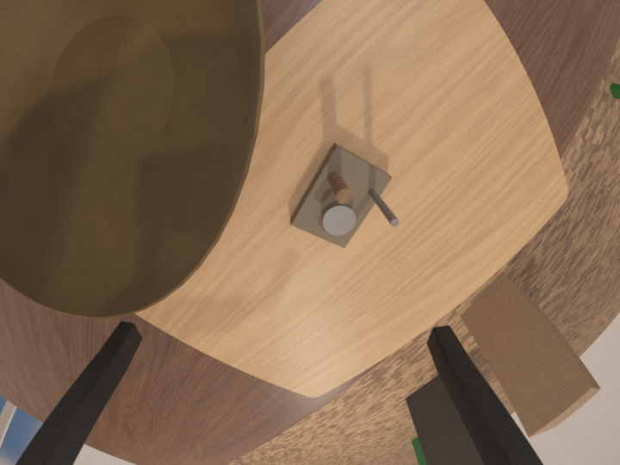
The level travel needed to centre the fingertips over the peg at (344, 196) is 0.042 metres.
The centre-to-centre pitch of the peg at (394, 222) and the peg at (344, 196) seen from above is 0.032 metres.
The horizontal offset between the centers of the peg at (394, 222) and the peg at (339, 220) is 0.033 metres.
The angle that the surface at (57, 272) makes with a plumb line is 26°.
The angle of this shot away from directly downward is 30°.
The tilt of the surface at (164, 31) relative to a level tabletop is 39°.
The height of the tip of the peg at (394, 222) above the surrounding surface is 0.051 metres.
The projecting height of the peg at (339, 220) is 0.009 metres.
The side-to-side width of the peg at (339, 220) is 0.025 metres.
